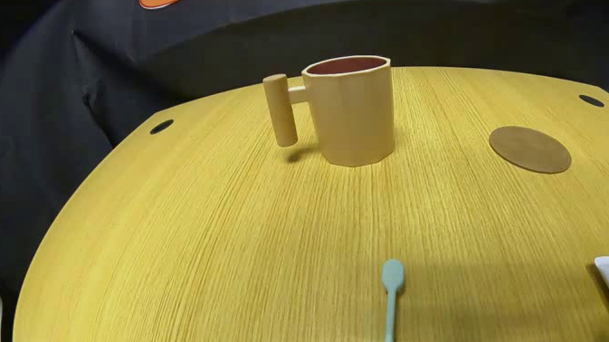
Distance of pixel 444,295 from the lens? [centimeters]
roughly 13.6 centimeters

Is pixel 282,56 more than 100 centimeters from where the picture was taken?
no

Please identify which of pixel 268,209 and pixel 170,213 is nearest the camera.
pixel 268,209

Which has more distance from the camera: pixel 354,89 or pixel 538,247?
pixel 354,89

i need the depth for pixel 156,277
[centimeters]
roughly 21.1 centimeters

